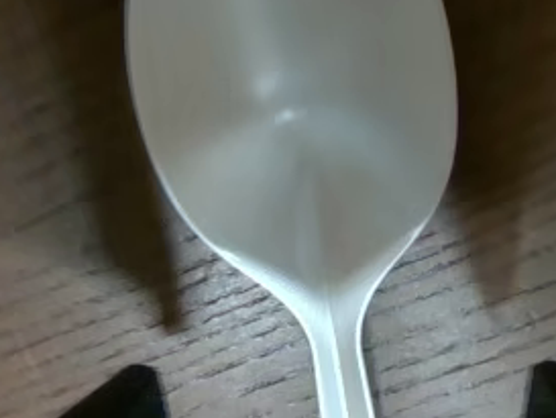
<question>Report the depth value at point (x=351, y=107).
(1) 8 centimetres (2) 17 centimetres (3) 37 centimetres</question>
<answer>1</answer>
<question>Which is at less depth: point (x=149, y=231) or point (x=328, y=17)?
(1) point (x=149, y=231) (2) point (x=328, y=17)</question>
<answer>2</answer>
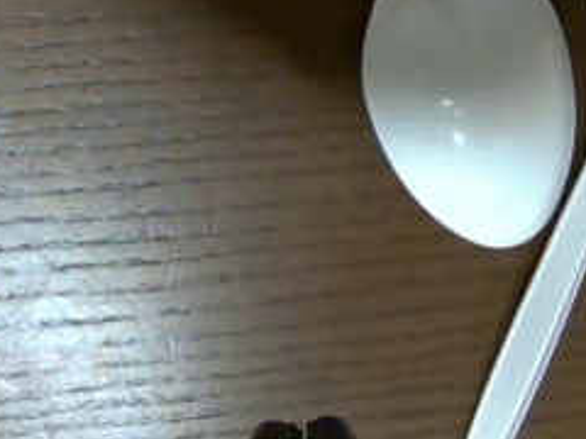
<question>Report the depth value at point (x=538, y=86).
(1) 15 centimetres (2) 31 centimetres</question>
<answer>1</answer>
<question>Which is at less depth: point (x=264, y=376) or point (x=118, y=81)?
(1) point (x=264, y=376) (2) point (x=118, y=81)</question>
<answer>2</answer>
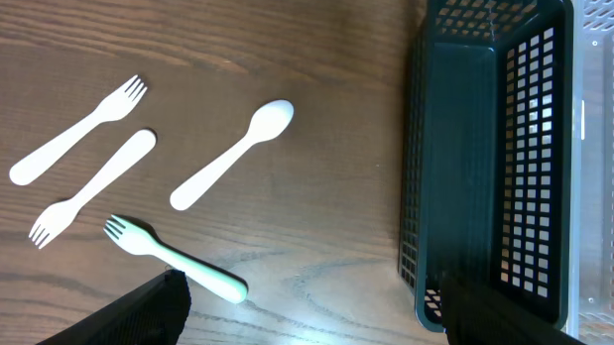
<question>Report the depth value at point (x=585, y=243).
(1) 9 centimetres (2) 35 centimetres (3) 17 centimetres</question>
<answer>2</answer>
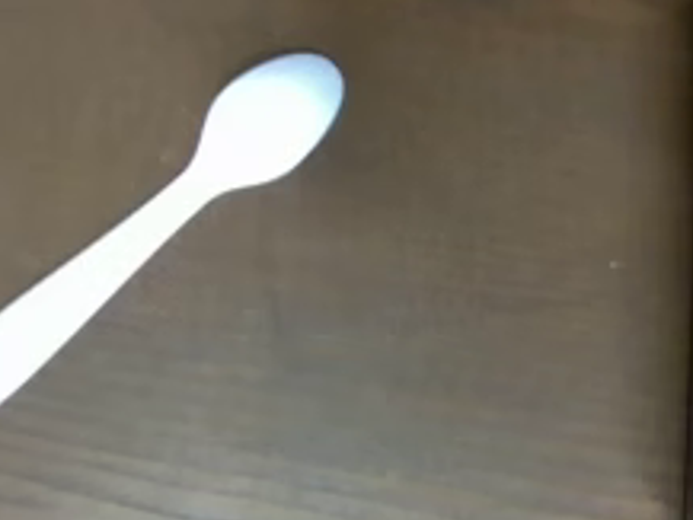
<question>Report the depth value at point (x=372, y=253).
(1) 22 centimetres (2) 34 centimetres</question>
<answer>2</answer>
